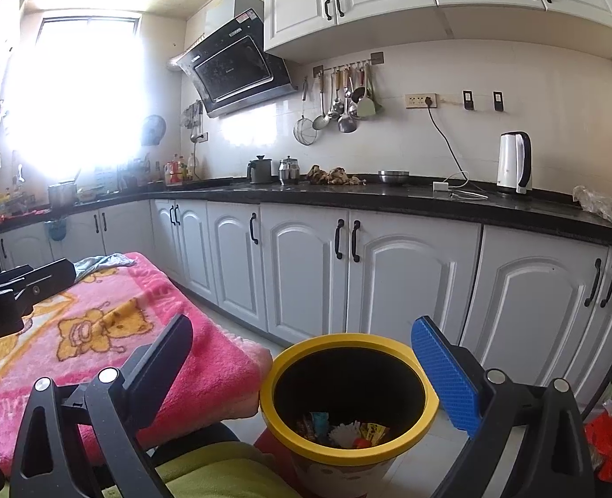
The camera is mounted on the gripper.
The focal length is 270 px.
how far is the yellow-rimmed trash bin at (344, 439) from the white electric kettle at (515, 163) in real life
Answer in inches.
Looks like 39.0 inches.

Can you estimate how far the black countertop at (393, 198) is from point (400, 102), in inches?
Close to 29.1 inches.

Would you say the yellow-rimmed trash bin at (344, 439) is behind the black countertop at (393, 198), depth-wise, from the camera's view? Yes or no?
No

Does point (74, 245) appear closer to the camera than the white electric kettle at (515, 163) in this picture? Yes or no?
No

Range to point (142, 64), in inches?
Maybe 71.1 inches.

